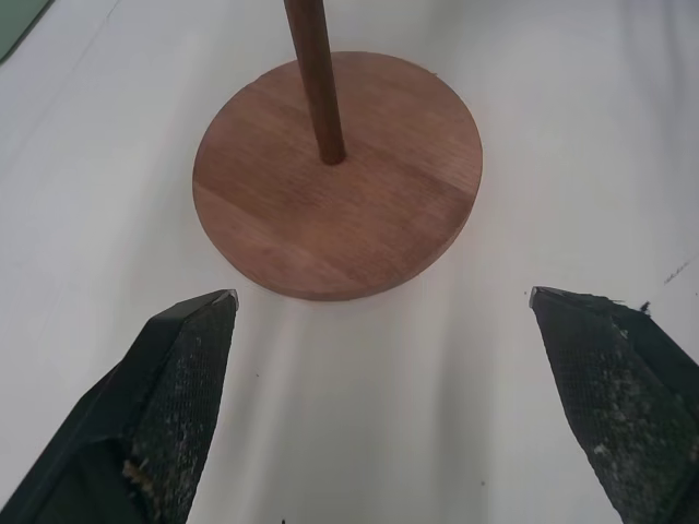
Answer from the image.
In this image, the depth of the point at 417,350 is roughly 0.19 meters.
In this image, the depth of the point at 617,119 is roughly 0.22 meters.
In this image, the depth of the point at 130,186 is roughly 0.25 meters.
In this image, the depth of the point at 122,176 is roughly 0.25 meters.
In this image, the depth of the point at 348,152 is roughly 0.21 meters.
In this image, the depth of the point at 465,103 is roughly 0.23 meters.
